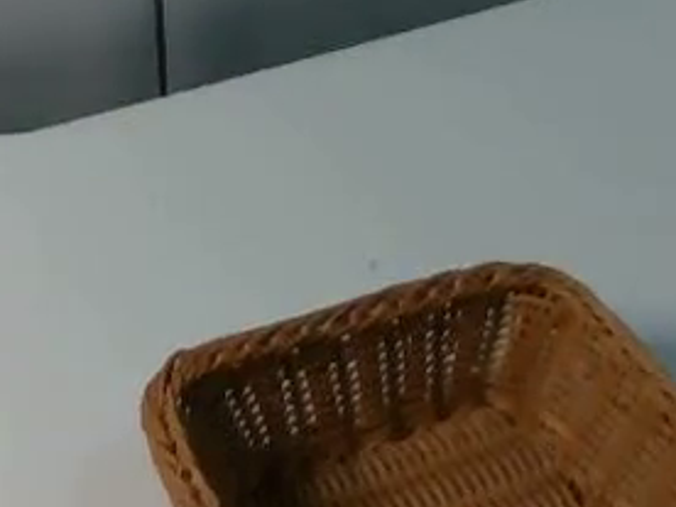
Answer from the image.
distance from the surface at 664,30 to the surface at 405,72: 15 centimeters
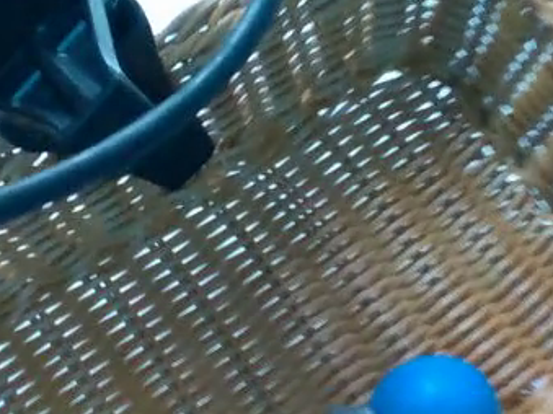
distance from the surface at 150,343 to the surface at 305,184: 9 centimeters
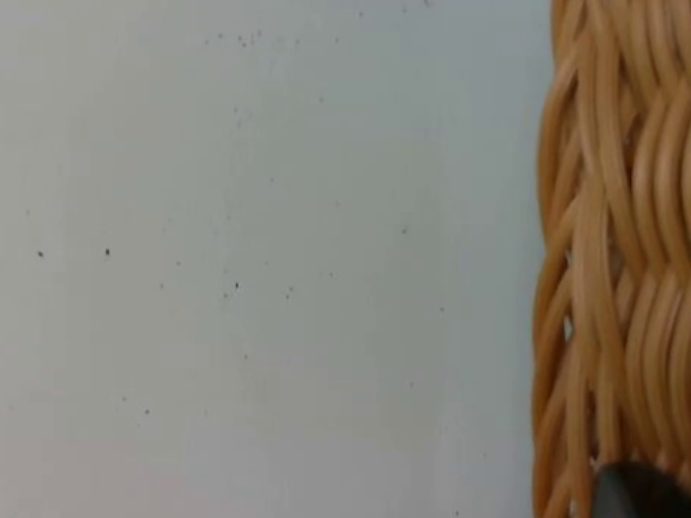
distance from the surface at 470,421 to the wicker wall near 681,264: 16 centimeters
